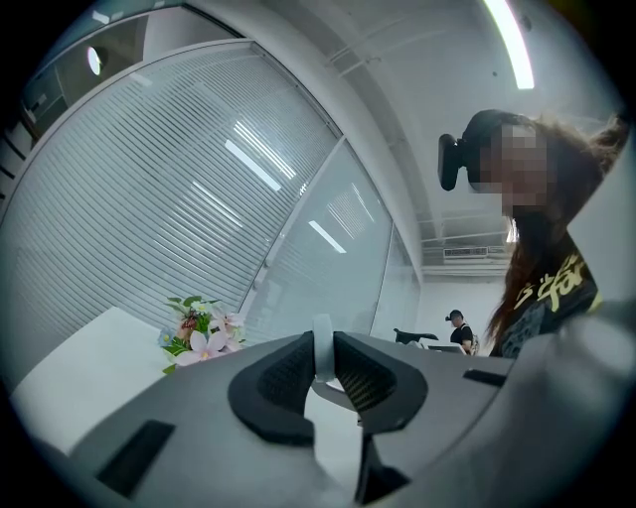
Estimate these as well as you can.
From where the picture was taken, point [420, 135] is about 1.35 m away.
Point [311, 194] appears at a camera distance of 0.80 m.
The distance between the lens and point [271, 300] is 0.62 m.
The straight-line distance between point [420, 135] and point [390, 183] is 0.79 m.
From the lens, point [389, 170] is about 1.62 m away.
